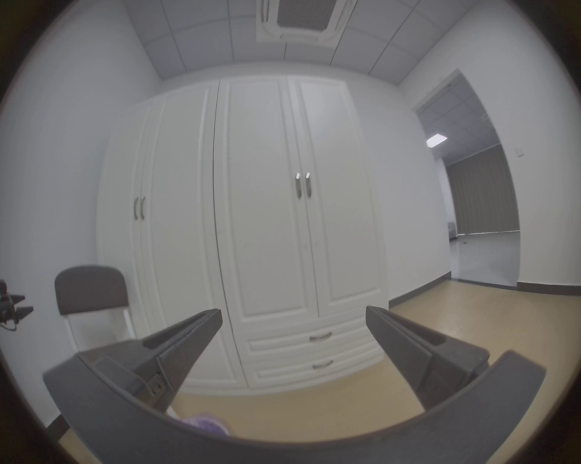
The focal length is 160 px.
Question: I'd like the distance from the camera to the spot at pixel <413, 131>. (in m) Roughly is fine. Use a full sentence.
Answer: The spot at pixel <413, 131> appears at a camera distance of 1.46 m.

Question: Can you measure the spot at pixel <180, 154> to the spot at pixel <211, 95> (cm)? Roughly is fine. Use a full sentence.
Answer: The spot at pixel <180, 154> and the spot at pixel <211, 95> are 39 cm apart.

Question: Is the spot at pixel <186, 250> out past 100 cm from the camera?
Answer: no

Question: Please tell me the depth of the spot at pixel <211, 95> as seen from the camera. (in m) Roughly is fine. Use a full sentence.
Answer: Looking through the camera, the spot at pixel <211, 95> is about 0.63 m away.

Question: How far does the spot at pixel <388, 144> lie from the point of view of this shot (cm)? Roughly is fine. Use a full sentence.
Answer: The spot at pixel <388, 144> lies at roughly 136 cm from the camera.

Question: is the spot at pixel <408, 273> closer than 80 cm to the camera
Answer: no

